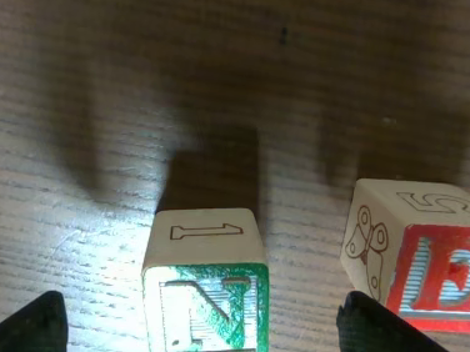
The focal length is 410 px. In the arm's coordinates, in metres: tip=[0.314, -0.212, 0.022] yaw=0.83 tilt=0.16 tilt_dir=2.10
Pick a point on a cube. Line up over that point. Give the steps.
Cube: at (434, 249)
Spot straight below the gripper: (194, 312)
Gap right in the picture ≈ 0.055 m
Gap up in the picture ≈ 0.016 m
Picture right, in the arm's axes = (cos(yaw), sin(yaw)) = (cos(0.83), sin(0.83)) = (0.675, 0.738)
Picture up, in the arm's axes = (-sin(yaw), cos(yaw)) = (-0.738, 0.675)
Move = gap right * picture right + gap up * picture up = 0.055 * (0.675, 0.738) + 0.016 * (-0.738, 0.675) = (0.025, 0.051) m
New position = tip + move = (0.314, -0.212) + (0.025, 0.051) = (0.339, -0.161) m
Length of the move = sqrt(0.025^2 + 0.051^2) = 0.057 m
Lined up before moving (within 0.02 m)? 0.057 >= 0.02, so no
